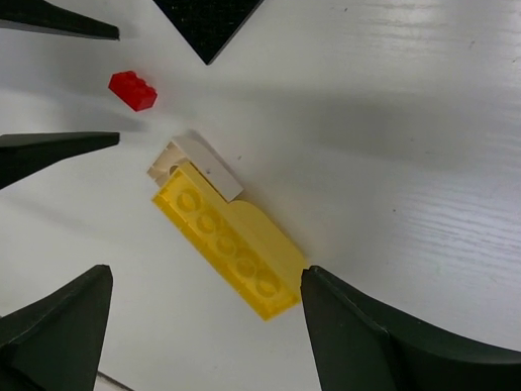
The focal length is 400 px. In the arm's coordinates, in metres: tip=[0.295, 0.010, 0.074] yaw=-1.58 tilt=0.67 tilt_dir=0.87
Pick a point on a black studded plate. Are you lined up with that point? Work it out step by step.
Black studded plate: at (207, 3)
Spot straight below the gripper: (292, 193)
Error right in the picture ≈ -0.051 m
Error up in the picture ≈ 0.095 m
Picture right, in the arm's axes = (cos(yaw), sin(yaw)) = (cos(-1.58), sin(-1.58)) = (-0.009, -1.000)
Picture up, in the arm's axes = (-sin(yaw), cos(yaw)) = (1.000, -0.009)
Move = error right · picture right + error up · picture up = -0.051 · (-0.009, -1.000) + 0.095 · (1.000, -0.009) = (0.095, 0.050) m
Goal = tip + move = (0.295, 0.010) + (0.095, 0.050) = (0.390, 0.060) m
Distance to move = √(0.095² + 0.050²) = 0.107 m
Lined up (within 0.02 m)? 0.107 ≥ 0.02, so no
